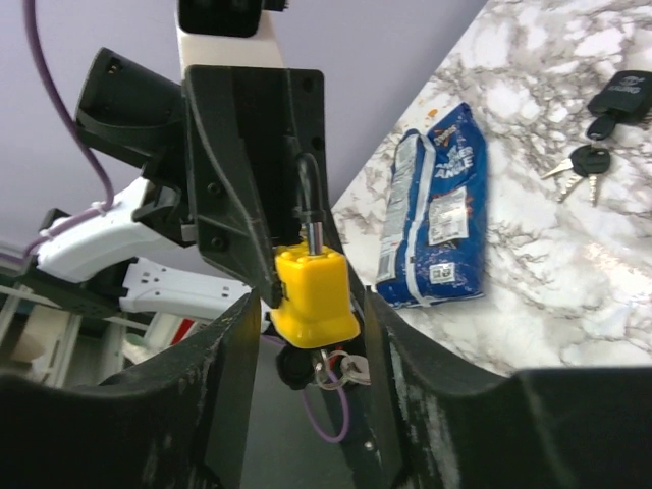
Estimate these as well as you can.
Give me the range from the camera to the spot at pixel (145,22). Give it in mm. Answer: Depth: 586 mm.
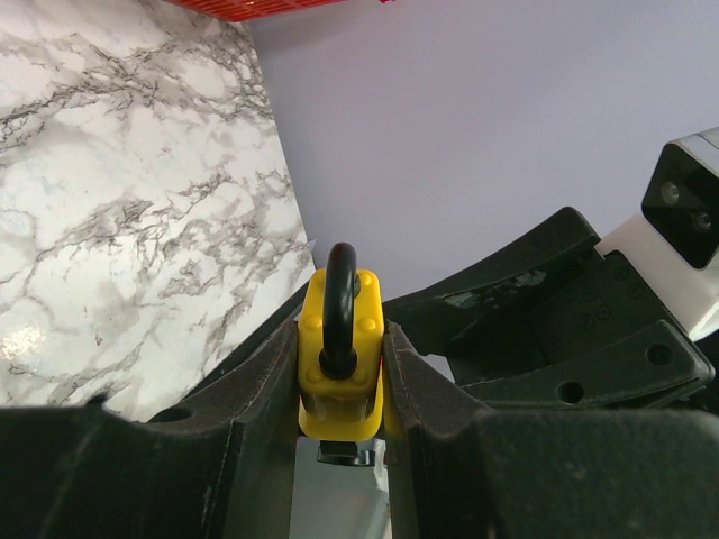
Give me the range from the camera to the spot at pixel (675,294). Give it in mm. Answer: Depth: 167 mm.
